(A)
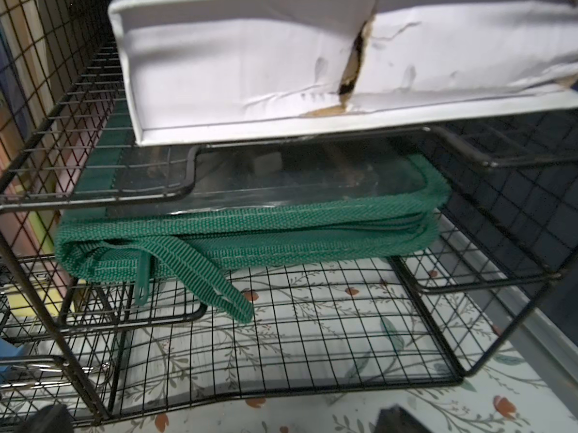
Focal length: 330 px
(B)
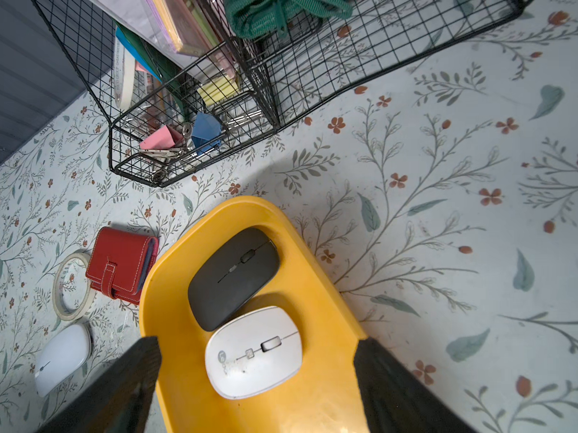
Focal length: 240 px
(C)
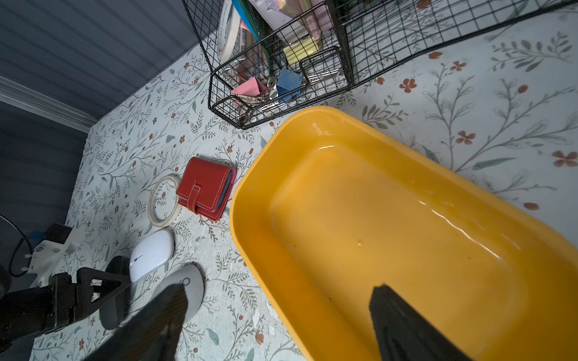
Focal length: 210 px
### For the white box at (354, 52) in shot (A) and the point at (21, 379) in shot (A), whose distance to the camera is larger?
the point at (21, 379) in shot (A)

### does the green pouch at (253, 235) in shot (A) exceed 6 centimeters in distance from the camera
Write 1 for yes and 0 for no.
1

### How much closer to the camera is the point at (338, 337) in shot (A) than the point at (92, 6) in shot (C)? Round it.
19 centimeters

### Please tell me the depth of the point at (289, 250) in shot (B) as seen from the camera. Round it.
24 centimeters

